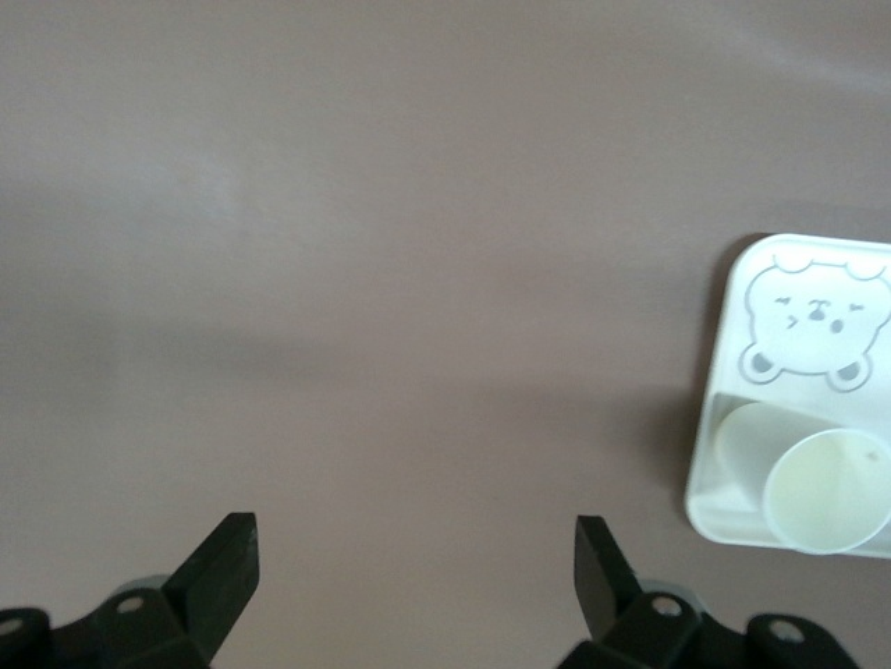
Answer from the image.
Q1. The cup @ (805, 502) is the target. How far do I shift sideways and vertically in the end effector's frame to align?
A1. right 22.8 centimeters, down 5.1 centimeters

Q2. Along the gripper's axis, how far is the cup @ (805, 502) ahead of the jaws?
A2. 16.0 centimeters

